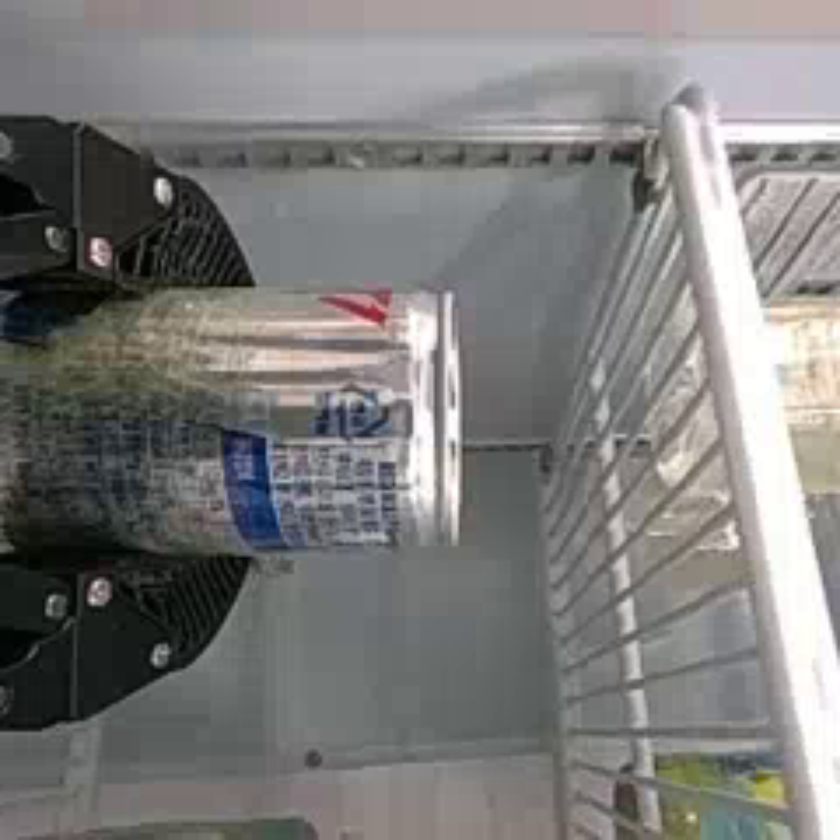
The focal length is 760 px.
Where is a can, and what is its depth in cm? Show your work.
Pixel: (187, 421)
Opposite edges: (164, 292), (164, 551)
Size in pixels = 551 - 292 = 259 px
Physical size ~ 4.9 cm
Depth = focal length * physical size / size in pixels = 760 * 4.9 / 259 = 14.4 cm
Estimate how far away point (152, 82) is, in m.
0.215
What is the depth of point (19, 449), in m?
0.134
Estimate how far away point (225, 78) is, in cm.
21.6
